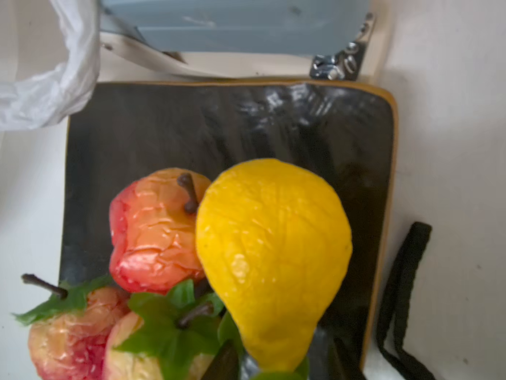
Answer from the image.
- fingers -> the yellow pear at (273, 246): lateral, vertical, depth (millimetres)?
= left by 1, up by 49, back by 5
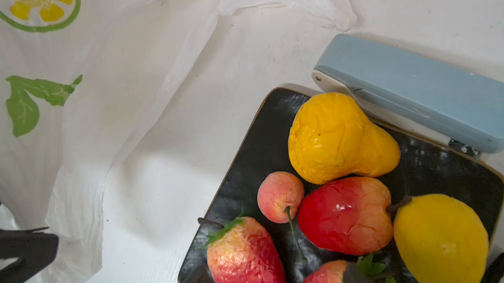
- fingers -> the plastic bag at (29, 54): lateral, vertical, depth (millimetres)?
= left by 186, up by 54, forward by 136
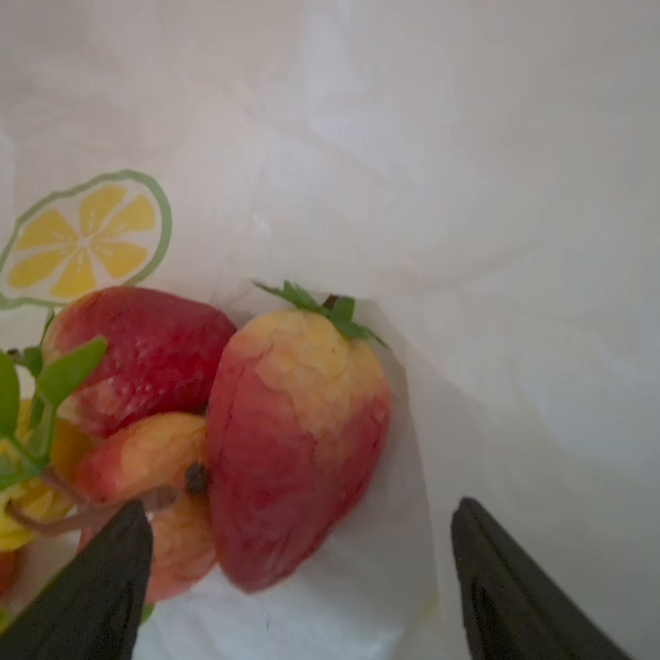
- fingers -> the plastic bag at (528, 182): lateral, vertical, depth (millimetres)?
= right by 84, up by 51, forward by 87
